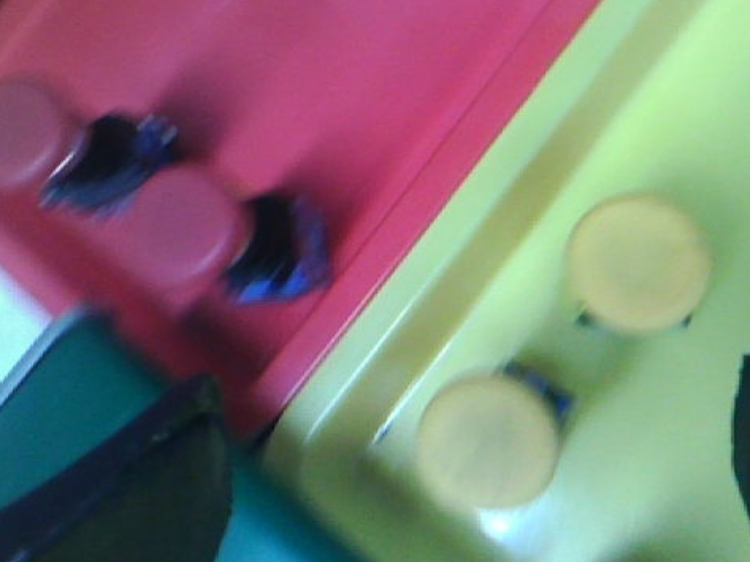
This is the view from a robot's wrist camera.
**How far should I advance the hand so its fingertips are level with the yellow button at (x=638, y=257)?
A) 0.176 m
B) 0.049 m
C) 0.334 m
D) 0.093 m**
D

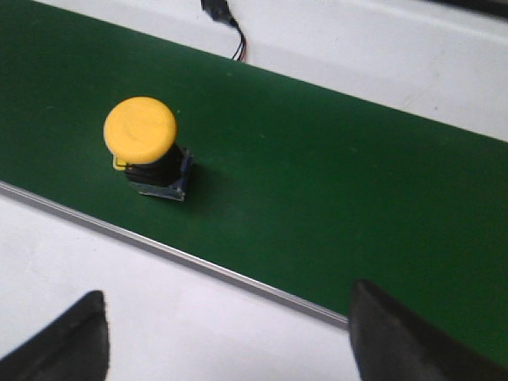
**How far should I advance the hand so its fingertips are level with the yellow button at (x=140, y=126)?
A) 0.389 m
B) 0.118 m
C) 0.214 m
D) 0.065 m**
B

